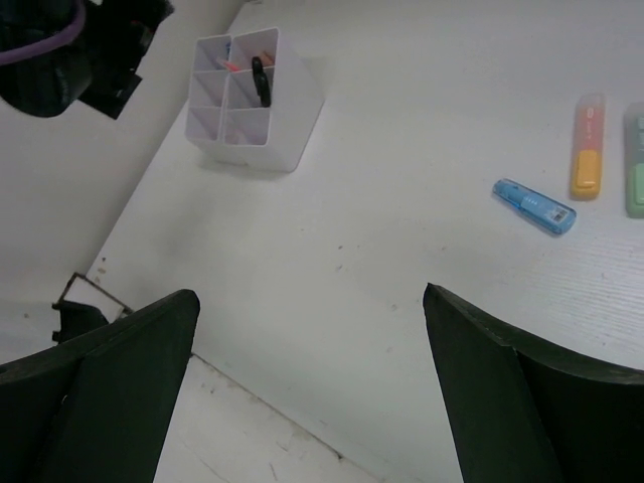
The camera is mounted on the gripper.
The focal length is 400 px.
[request] Measured side to side, is the blue marker larger than 40 mm? (Y/N)
[reply] N.
[request] How long is the blue marker from one end to the other? No need to be exact.
[reply] 86 mm.
[request] How far off is the blue marker from whoever took this picture? No need to be exact.
[reply] 389 mm.
